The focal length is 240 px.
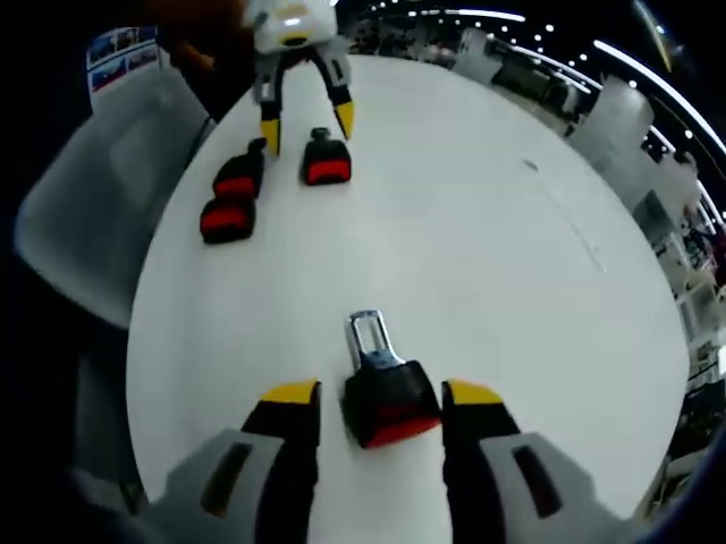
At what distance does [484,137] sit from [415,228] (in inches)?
14.05

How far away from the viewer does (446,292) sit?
18.8 centimetres

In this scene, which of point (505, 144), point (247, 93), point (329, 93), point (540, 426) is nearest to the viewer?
point (540, 426)

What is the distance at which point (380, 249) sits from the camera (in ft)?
0.67

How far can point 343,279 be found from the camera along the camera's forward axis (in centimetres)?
18.4

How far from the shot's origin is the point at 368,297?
0.586ft

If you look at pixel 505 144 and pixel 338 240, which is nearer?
pixel 338 240

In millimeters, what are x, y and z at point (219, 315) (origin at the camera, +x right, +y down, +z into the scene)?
(-116, 29, 156)

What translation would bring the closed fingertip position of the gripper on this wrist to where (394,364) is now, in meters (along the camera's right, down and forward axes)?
(0.010, -0.011, 0.007)

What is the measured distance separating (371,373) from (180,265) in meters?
0.20

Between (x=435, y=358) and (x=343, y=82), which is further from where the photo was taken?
(x=343, y=82)

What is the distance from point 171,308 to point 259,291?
8.7cm

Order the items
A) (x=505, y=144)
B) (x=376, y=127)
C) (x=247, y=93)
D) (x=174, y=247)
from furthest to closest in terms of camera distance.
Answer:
(x=247, y=93), (x=505, y=144), (x=376, y=127), (x=174, y=247)

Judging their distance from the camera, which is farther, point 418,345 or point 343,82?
point 343,82

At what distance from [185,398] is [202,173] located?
0.925 feet

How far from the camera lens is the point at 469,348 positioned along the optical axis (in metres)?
0.16

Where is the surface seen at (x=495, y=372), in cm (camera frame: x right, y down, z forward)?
(9.5, 7.2, 15.5)

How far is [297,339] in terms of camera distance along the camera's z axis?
6.14 inches

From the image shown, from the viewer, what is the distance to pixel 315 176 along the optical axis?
0.23 m

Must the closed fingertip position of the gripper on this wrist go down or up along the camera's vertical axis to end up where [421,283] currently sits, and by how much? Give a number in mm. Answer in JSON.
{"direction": "up", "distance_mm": 57}

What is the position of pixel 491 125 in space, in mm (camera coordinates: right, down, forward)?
(308, -390, 464)

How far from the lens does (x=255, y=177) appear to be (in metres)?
0.21

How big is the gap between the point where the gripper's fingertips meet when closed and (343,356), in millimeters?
37

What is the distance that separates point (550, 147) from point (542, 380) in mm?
726

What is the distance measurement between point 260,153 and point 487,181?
30.0 centimetres

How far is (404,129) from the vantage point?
34.9 cm

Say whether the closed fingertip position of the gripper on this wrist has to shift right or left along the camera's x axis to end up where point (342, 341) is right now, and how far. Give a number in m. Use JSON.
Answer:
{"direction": "left", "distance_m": 0.024}
